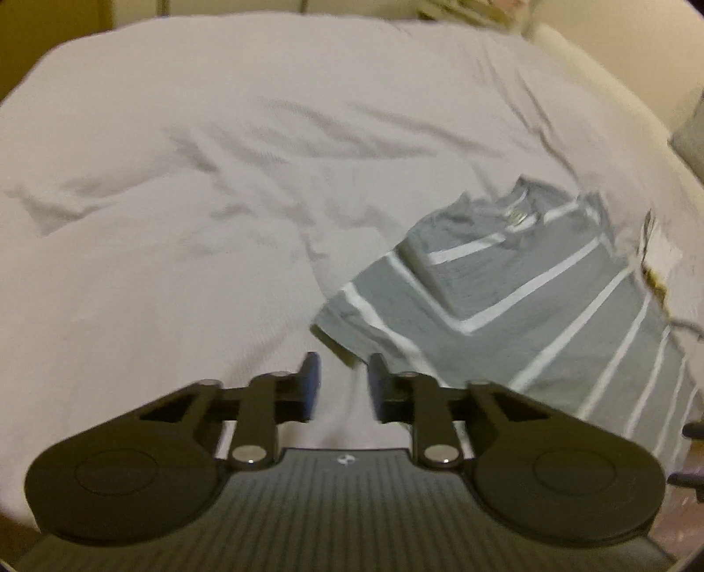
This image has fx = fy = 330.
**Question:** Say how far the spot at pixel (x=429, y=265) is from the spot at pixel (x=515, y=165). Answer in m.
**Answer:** About 0.327 m.

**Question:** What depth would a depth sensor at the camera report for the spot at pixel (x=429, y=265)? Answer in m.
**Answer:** 0.332 m from the camera.

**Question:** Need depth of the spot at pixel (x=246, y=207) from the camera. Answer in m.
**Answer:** Roughly 0.304 m from the viewpoint.

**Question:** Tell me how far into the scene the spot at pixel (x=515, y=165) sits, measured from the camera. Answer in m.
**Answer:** Its depth is about 0.500 m.

